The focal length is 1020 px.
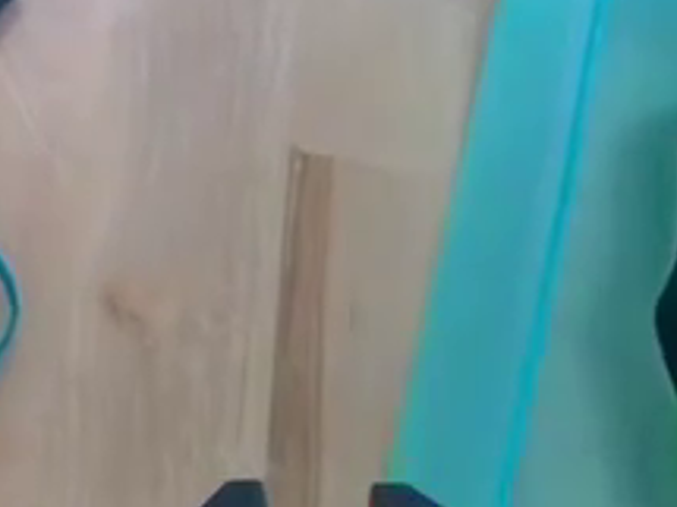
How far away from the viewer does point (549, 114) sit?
10.65 inches

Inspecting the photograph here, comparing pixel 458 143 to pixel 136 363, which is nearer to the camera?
pixel 136 363

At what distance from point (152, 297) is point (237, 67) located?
6.3cm

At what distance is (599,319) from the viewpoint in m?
0.25

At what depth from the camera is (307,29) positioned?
255 mm

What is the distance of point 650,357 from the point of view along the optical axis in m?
0.25

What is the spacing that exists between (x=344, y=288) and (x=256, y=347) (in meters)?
0.03

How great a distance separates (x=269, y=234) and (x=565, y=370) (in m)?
0.07

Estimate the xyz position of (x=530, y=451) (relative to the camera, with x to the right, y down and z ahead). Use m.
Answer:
(0.042, 0.044, 0.227)

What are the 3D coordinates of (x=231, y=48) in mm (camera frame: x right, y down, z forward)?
(-25, -47, 244)

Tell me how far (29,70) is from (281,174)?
0.195ft

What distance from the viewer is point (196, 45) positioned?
9.48 inches

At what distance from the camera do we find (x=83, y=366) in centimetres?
19.7

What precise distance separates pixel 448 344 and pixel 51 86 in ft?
0.34

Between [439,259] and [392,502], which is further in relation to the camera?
[439,259]

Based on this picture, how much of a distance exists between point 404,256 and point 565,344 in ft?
0.14

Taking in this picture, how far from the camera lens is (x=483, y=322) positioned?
0.774 ft

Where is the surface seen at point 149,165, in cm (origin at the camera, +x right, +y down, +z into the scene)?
(-4.1, -1.9, 22.2)

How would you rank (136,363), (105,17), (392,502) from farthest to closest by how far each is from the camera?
(105,17) → (136,363) → (392,502)

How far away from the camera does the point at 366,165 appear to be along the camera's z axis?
0.800 ft

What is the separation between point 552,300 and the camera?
24.7 centimetres

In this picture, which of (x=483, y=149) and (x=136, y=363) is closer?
(x=136, y=363)

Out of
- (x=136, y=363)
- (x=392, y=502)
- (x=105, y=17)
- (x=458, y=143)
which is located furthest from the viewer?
(x=458, y=143)
